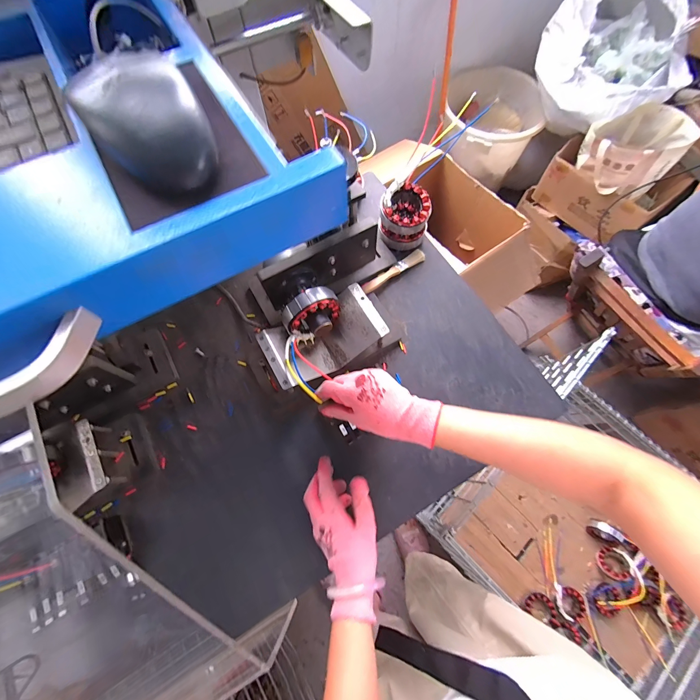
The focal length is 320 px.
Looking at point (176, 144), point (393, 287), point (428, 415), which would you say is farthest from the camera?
point (393, 287)

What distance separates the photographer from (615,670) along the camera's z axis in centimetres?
88.5

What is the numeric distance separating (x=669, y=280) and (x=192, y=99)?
42.09 inches

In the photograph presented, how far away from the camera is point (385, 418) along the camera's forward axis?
36.2 centimetres

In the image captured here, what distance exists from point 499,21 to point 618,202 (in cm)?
86.0

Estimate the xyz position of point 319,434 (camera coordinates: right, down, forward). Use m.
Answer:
(-0.047, 0.128, 0.481)

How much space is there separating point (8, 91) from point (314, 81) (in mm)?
1125

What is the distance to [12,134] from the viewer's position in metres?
0.223

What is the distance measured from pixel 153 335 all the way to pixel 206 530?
1.057ft

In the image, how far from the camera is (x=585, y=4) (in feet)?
3.160

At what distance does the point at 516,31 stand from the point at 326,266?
1.524 m

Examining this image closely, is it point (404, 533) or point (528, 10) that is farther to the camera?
point (528, 10)

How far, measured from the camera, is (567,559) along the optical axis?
3.169 feet

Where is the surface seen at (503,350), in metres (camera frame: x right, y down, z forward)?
(0.261, 0.001, 0.537)

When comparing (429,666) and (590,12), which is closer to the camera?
(429,666)

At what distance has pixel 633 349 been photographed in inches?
36.59

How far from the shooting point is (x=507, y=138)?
3.838ft

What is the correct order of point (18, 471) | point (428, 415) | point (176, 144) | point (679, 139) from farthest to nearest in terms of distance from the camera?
1. point (679, 139)
2. point (18, 471)
3. point (428, 415)
4. point (176, 144)

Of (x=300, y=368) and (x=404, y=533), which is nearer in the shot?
(x=300, y=368)

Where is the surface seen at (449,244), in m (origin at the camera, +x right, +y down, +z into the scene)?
(0.402, -0.425, 1.277)

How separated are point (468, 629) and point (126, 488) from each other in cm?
60.4

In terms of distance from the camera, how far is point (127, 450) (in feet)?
1.532

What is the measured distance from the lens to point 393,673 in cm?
48.0
